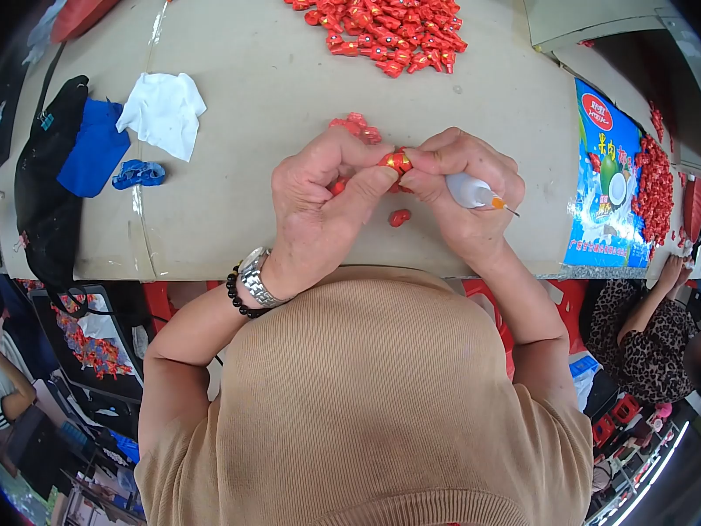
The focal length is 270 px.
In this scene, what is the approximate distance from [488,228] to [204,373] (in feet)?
0.966

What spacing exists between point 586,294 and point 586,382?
143.3cm

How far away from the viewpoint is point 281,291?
195 millimetres

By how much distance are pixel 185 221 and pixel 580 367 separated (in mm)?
2380

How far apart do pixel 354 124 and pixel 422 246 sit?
145 millimetres

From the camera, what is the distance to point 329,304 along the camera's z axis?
211 millimetres

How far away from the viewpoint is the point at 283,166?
0.494ft

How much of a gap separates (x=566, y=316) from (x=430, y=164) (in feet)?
3.462

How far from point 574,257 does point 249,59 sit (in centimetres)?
49.7

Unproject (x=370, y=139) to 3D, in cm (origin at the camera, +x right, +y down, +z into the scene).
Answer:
(1.8, -11.4, 23.1)

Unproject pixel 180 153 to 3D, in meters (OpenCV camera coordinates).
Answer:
(-0.168, -0.110, 0.212)

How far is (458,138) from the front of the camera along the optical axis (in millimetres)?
142

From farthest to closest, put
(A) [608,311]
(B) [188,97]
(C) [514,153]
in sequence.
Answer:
(A) [608,311], (C) [514,153], (B) [188,97]

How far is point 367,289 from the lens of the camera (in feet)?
0.727

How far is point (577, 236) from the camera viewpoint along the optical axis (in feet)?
0.975

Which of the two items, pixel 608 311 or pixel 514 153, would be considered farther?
pixel 608 311

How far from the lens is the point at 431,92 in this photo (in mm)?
226

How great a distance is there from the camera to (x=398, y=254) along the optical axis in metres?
0.279

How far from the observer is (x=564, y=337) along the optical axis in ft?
0.879

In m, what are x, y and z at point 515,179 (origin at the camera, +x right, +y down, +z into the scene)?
(0.103, -0.054, 0.141)

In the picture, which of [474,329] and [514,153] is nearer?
[474,329]

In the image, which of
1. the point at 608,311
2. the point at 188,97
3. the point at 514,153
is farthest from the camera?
the point at 608,311

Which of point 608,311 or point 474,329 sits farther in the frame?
point 608,311
